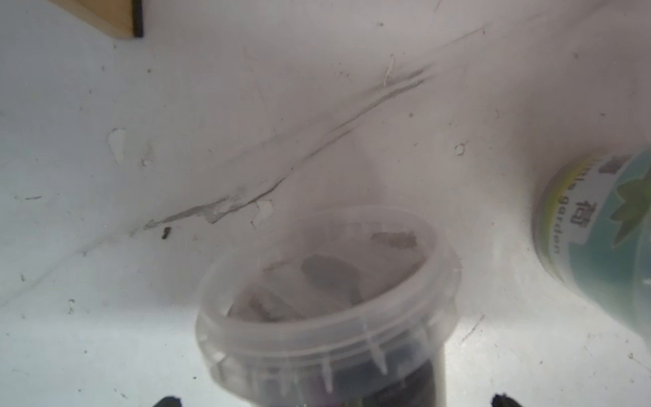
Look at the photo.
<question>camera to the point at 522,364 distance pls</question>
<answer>13.1 cm.</answer>
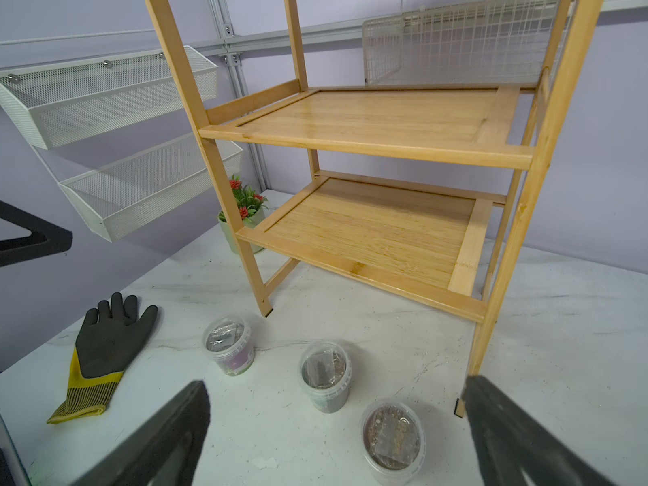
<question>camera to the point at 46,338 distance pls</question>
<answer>58.6 cm.</answer>
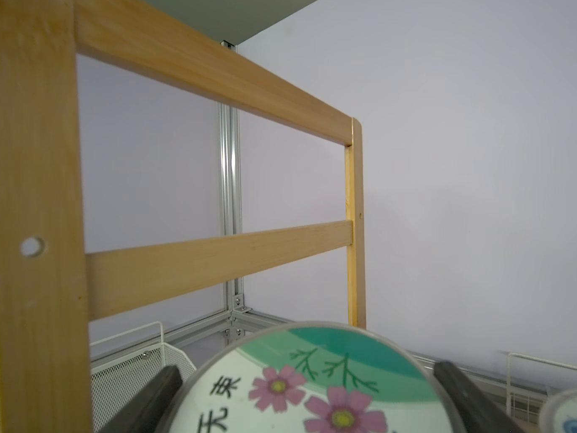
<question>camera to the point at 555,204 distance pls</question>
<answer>29.9 cm.</answer>
